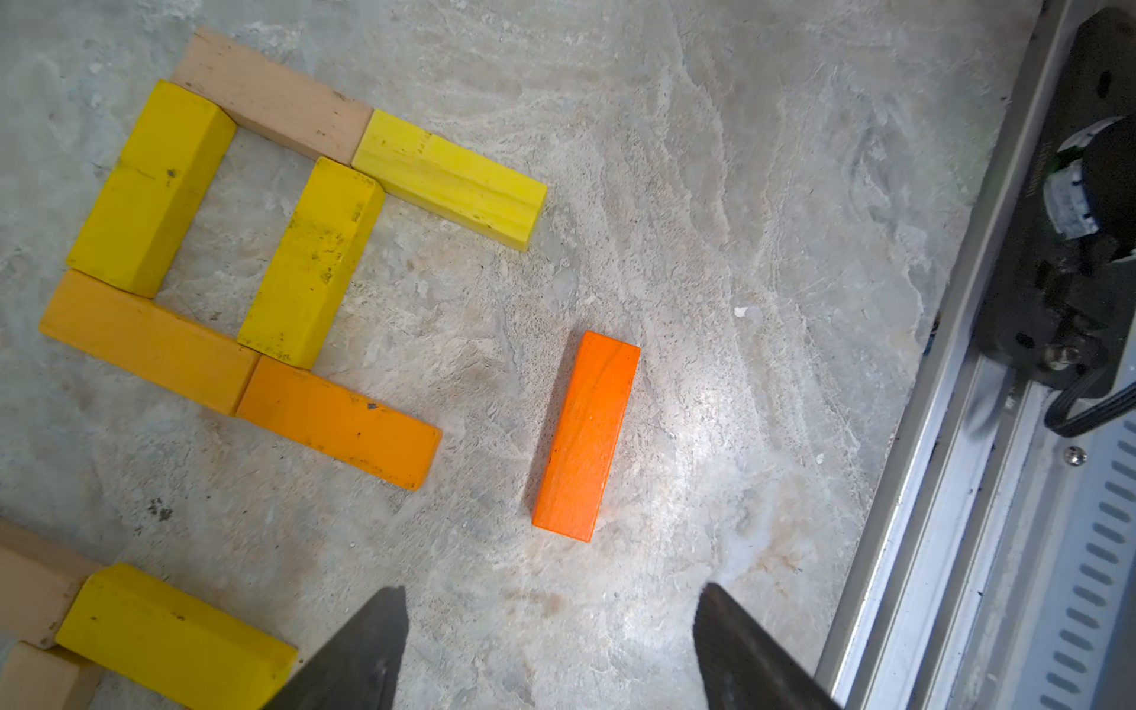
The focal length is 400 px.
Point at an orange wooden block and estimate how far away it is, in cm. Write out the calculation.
Pixel: (593, 410)
Edge pixels: (557, 428), (615, 444)
Span in pixels = √((615 - 557)² + (444 - 428)²) = 60 px
Physical span ≈ 2.8 cm
Depth = focal length · physical span / span in pixels = 400 · 2.8 / 60 = 18.7 cm
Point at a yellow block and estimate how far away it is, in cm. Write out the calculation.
Pixel: (144, 210)
Edge pixels: (108, 283), (199, 96)
Span in pixels = √((199 - 108)² + (283 - 96)²) = 208 px
Physical span ≈ 8.9 cm
Depth = focal length · physical span / span in pixels = 400 · 8.9 / 208 = 17.1 cm
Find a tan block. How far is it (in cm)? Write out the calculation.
Pixel: (274, 99)
Edge pixels: (183, 57), (359, 141)
Span in pixels = √((359 - 183)² + (141 - 57)²) = 195 px
Physical span ≈ 8.7 cm
Depth = focal length · physical span / span in pixels = 400 · 8.7 / 195 = 17.8 cm
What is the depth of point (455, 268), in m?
0.198
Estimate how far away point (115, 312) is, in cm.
17.4
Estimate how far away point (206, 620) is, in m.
0.171
